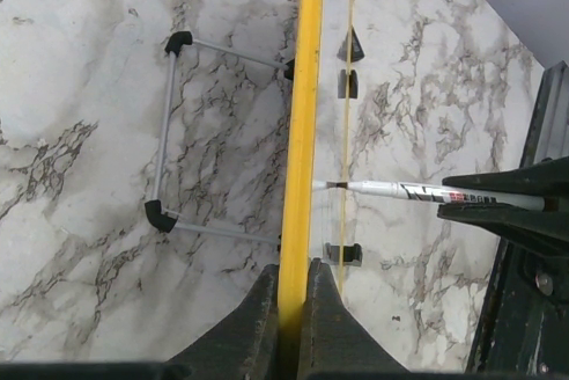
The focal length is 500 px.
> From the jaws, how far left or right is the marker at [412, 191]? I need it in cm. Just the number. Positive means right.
6.1
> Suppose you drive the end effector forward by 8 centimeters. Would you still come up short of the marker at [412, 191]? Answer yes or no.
yes
